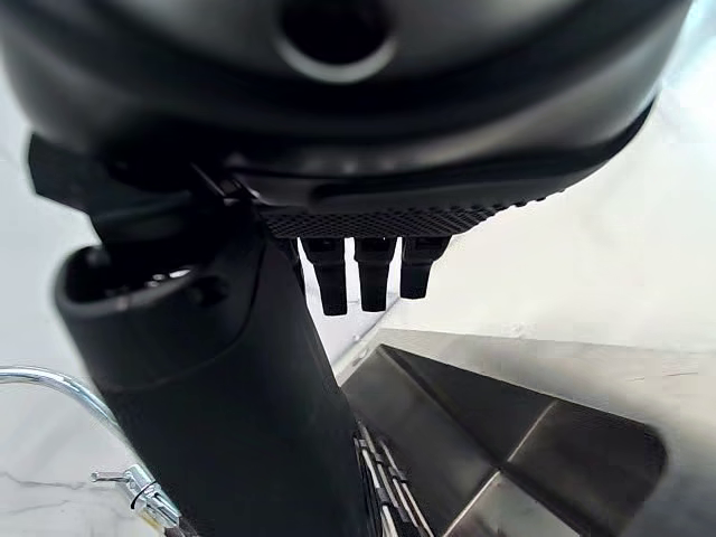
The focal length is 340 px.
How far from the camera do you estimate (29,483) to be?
43.3 cm

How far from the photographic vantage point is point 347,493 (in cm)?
7.1

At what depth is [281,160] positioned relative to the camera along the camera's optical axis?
2.00 inches

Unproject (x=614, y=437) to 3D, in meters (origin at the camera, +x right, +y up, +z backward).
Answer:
(0.091, -0.055, -0.118)

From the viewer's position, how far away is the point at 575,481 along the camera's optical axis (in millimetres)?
136

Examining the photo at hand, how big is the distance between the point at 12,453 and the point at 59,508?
107 mm

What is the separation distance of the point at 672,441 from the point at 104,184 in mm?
131

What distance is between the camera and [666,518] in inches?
3.01

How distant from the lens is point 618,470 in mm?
121

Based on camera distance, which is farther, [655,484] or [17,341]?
[17,341]

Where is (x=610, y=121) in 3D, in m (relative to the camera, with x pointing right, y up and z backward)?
(0.038, 0.024, -0.050)

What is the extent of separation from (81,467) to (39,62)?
0.601 metres

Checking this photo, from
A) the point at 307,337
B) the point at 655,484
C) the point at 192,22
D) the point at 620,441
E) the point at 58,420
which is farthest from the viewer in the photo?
the point at 58,420

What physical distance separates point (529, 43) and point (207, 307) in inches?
2.07

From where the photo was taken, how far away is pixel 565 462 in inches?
5.61

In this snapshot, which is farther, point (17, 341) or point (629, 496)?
point (17, 341)

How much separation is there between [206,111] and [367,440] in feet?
0.290

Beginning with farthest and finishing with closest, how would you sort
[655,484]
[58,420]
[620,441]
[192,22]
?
1. [58,420]
2. [620,441]
3. [655,484]
4. [192,22]

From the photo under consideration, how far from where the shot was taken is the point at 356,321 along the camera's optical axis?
551mm

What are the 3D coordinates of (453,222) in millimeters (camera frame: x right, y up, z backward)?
(23, 14, -80)

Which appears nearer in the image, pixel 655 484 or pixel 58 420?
pixel 655 484

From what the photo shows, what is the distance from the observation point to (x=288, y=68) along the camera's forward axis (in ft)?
0.144

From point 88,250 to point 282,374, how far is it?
0.108ft
